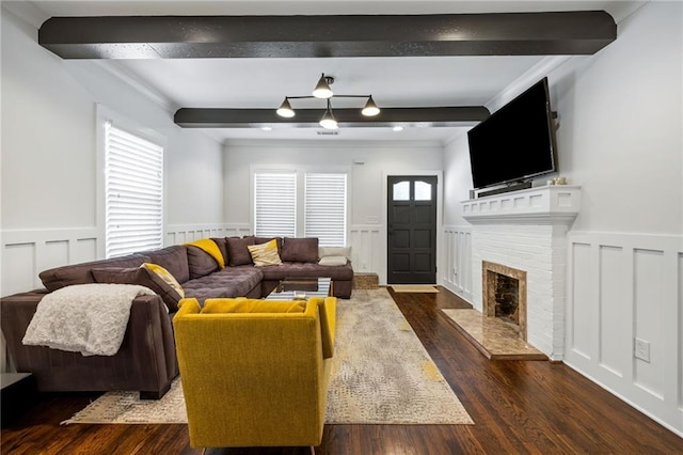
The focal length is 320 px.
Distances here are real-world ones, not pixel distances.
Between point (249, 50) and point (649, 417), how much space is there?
12.1 ft

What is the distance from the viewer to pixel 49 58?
97.7 inches

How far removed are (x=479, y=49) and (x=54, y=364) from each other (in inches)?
145

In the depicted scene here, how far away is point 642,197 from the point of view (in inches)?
82.4

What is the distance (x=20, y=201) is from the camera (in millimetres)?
2254

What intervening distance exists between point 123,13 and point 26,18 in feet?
2.19

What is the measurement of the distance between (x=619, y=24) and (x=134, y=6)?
136 inches

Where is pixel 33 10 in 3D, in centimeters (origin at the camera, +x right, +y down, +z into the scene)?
(-219, -154, 227)

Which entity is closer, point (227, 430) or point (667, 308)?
point (227, 430)

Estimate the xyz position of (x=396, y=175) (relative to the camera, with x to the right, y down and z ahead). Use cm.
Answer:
(104, -98, 607)

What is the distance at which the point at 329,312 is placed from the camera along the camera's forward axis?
177 cm

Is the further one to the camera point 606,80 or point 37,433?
point 606,80

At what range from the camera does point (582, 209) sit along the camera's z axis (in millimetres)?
2621

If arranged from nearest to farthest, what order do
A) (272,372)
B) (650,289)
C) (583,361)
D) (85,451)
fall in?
1. (272,372)
2. (85,451)
3. (650,289)
4. (583,361)

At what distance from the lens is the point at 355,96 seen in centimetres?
370

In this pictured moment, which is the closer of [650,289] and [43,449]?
[43,449]

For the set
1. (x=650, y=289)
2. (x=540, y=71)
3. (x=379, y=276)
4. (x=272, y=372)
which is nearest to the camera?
(x=272, y=372)

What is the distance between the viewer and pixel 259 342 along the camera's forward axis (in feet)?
4.58

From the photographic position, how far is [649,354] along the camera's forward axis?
205 cm

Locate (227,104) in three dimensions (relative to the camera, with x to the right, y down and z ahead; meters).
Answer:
(-1.49, -1.62, 4.19)

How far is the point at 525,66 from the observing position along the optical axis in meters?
3.11

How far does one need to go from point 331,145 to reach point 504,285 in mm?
3785

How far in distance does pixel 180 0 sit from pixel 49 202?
1821 millimetres
